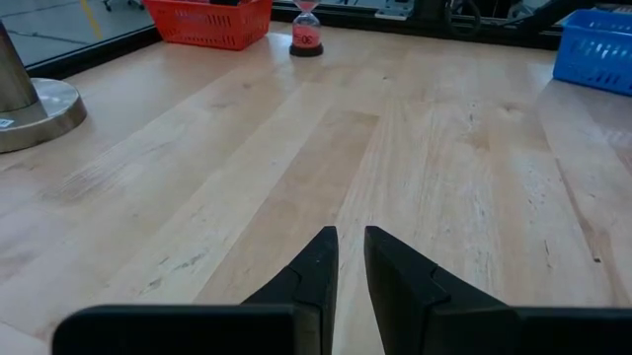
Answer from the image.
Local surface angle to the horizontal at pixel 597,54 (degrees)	82 deg
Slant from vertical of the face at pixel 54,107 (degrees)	83 deg
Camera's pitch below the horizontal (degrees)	39 deg
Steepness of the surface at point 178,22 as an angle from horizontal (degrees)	89 deg
